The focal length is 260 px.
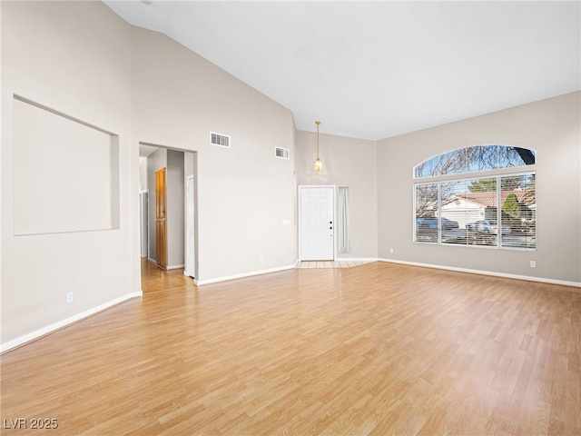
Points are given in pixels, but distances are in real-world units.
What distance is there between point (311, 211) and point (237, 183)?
275 centimetres

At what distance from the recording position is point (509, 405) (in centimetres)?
174

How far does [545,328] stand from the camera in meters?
2.97

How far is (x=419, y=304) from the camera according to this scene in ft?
12.4

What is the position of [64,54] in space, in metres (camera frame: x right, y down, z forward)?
(-2.68, -1.93, 3.10)

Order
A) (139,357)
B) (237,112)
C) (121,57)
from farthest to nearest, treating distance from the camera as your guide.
(237,112), (121,57), (139,357)

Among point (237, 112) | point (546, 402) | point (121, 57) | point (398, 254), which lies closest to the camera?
point (546, 402)

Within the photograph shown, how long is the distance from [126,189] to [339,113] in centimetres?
472

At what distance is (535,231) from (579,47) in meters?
3.11

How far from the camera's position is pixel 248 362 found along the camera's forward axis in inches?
89.6

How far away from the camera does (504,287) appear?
15.4 feet

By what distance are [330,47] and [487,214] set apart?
4.82 metres

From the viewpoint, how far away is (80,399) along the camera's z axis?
6.01ft

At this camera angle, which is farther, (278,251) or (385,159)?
(385,159)

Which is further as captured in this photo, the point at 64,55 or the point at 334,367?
the point at 64,55

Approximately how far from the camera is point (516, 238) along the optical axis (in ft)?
17.5

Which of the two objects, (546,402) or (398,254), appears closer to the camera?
(546,402)

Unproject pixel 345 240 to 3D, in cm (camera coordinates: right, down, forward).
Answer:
(159, 65, 762)

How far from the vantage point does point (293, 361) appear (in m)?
2.29

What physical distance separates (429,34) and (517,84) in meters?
2.32

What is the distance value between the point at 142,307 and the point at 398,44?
5240 mm

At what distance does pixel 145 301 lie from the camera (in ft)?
13.1

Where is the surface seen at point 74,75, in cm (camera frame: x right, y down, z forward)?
(-266, -175, 324)
